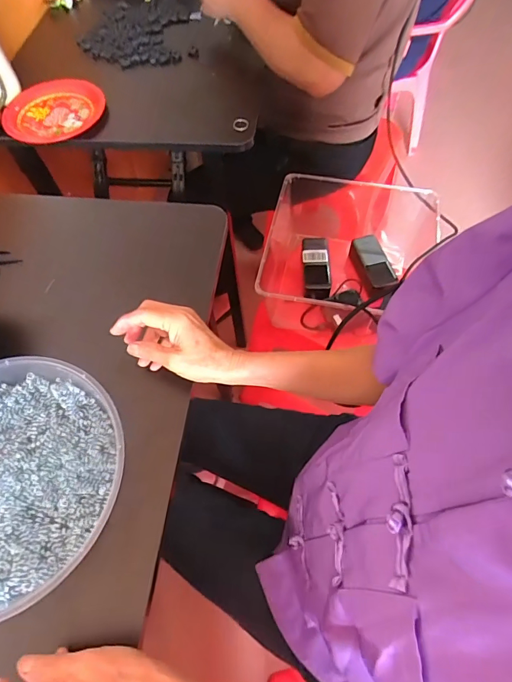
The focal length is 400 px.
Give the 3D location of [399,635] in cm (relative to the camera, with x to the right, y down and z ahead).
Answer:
(8.3, 17.0, 23.2)

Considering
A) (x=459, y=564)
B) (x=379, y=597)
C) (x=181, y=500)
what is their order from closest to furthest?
(x=459, y=564) < (x=379, y=597) < (x=181, y=500)

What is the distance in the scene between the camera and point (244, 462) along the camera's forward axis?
1.991ft

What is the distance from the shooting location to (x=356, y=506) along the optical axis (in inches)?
12.50

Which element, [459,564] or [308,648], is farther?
[308,648]

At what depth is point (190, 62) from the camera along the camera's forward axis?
76.5cm

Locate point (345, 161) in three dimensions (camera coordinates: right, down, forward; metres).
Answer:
(0.202, -0.406, 0.906)

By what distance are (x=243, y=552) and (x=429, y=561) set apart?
1.141 ft

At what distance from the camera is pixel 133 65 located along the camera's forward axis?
0.773 metres

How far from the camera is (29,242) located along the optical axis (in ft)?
1.811

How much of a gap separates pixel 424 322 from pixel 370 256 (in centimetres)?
51.9

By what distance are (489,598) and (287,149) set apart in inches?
34.86

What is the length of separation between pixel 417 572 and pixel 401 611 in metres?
0.024

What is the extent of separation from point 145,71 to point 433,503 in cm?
86.4

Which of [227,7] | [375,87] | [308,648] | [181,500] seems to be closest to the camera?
[308,648]

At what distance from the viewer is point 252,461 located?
1.989 feet

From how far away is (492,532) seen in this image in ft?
0.605

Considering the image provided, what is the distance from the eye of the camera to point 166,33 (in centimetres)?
83.7

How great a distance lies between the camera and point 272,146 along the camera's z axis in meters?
0.880

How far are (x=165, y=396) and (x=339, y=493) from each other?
221 mm

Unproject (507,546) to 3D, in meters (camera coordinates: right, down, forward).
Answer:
(0.112, 0.091, 0.178)

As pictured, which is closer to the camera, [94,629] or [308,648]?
[94,629]

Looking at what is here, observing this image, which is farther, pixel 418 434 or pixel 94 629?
pixel 94 629
